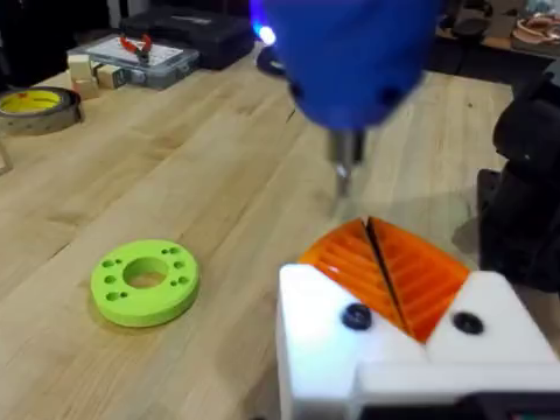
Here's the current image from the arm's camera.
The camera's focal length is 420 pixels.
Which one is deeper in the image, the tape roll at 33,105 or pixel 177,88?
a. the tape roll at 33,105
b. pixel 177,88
b. pixel 177,88
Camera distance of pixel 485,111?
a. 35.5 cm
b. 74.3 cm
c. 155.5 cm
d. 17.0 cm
b. 74.3 cm
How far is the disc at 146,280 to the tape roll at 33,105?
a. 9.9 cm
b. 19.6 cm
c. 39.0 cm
c. 39.0 cm
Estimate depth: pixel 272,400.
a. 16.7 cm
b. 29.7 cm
b. 29.7 cm
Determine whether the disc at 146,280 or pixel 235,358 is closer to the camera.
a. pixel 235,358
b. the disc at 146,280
a. pixel 235,358
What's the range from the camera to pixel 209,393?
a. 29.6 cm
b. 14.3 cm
a. 29.6 cm
